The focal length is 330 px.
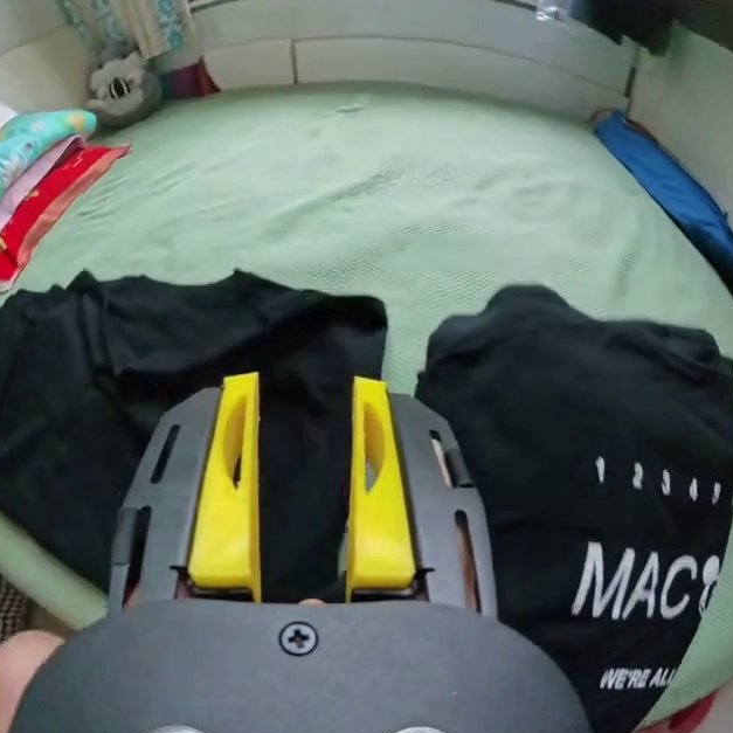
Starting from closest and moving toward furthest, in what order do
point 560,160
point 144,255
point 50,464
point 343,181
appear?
point 50,464 < point 144,255 < point 343,181 < point 560,160

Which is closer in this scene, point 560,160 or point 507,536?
point 507,536

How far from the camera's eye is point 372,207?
1.551ft

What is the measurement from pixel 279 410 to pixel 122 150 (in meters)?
1.040

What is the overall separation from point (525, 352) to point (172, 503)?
0.208 meters

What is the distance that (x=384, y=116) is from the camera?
72.0 centimetres

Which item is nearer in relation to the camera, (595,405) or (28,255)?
(595,405)

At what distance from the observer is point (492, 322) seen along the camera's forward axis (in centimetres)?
23.3

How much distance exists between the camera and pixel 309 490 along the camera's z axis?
25.6 centimetres

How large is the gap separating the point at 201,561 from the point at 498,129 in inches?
39.83

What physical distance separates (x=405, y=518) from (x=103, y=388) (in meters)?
0.389

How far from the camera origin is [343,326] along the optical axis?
338 mm

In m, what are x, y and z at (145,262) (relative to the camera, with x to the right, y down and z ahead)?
(-0.329, -0.167, 0.411)

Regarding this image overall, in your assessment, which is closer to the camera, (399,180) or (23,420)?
(23,420)

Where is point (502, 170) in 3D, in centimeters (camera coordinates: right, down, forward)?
(28.3, -39.0, 57.3)

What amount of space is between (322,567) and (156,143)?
111.0cm

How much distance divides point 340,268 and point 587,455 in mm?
330

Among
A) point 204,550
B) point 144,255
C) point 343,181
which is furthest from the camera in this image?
point 343,181

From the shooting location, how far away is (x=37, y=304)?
1.098ft

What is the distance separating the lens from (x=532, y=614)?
0.127m

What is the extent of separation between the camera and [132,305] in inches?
13.98

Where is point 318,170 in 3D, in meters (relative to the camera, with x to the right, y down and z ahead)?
(-0.076, -0.365, 0.545)

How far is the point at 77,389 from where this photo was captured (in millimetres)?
294
